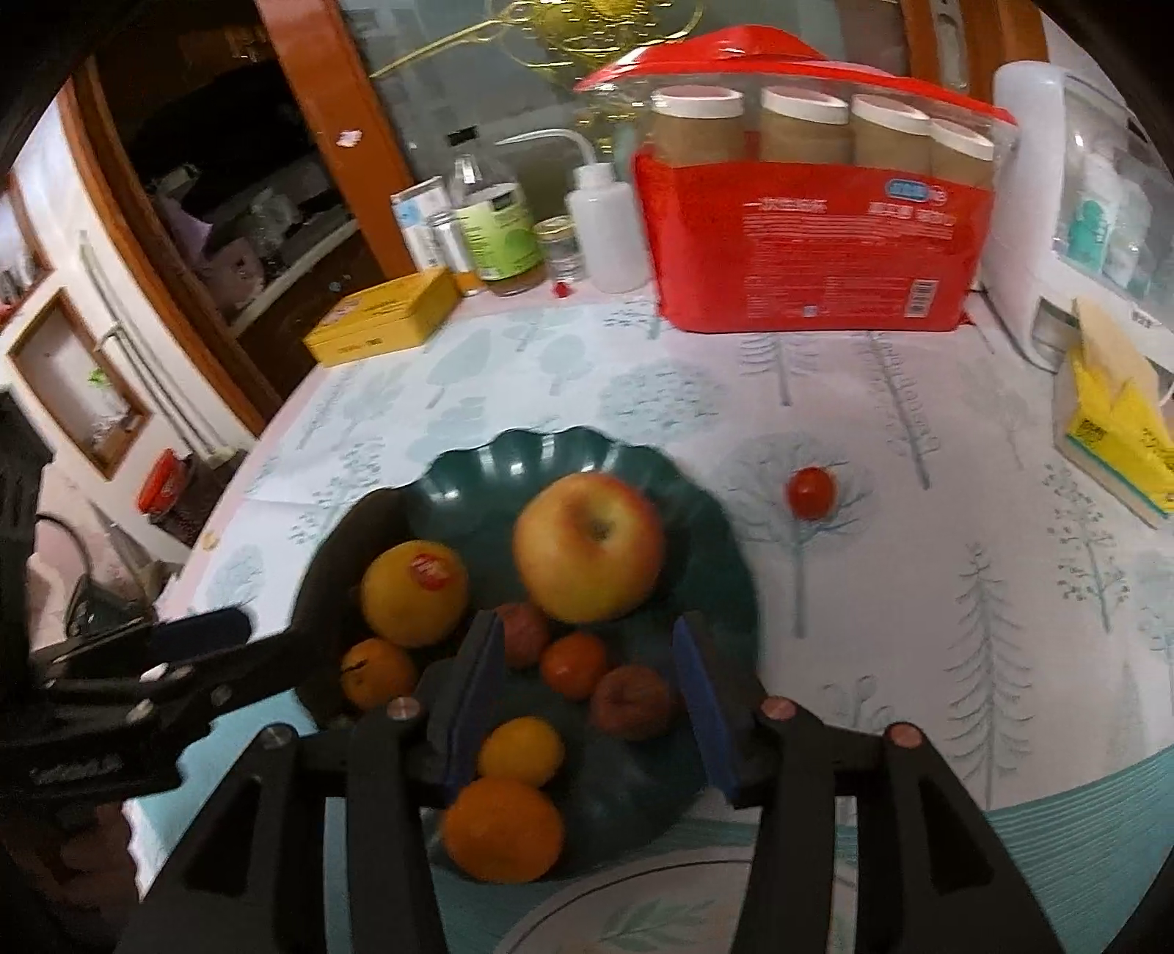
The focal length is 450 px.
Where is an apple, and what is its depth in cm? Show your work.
Location: (588, 541)
Endpoints: (522, 581), (657, 513)
Size in the image = √((657 − 522)² + (581 − 513)²) = 151 px
Physical size ≈ 6.3 cm
Distance = focal length × physical size / size in the image = 450 × 6.3 / 151 = 18.8 cm
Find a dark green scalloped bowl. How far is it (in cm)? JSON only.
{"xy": [617, 793], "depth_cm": 15.6}
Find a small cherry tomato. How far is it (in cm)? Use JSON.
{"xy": [813, 485], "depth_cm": 20.5}
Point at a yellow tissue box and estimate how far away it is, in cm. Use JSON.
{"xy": [393, 316], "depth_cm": 40.4}
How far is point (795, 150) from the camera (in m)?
0.18
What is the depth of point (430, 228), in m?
0.42
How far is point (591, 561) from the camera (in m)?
0.17
